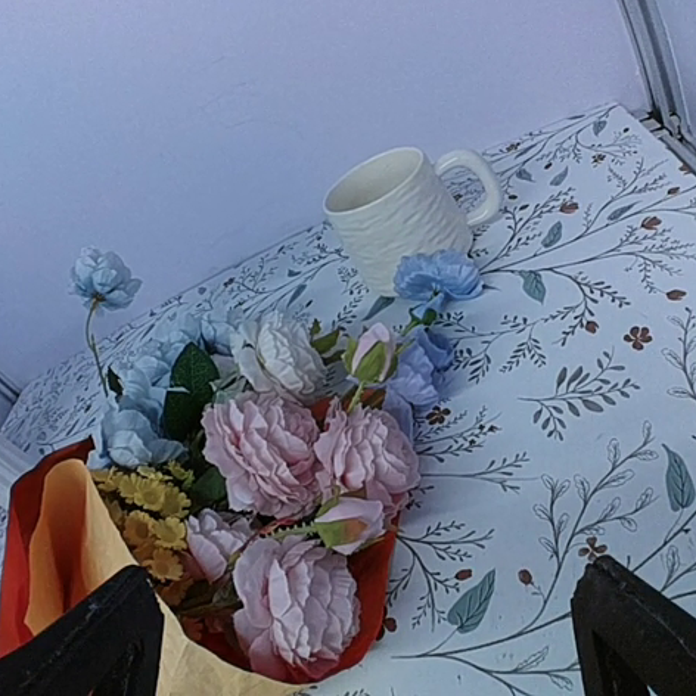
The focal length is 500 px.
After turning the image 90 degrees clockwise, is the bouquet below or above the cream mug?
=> above
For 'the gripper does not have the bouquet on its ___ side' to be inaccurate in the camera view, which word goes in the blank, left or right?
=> left
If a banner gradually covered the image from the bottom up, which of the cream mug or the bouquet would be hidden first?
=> the bouquet
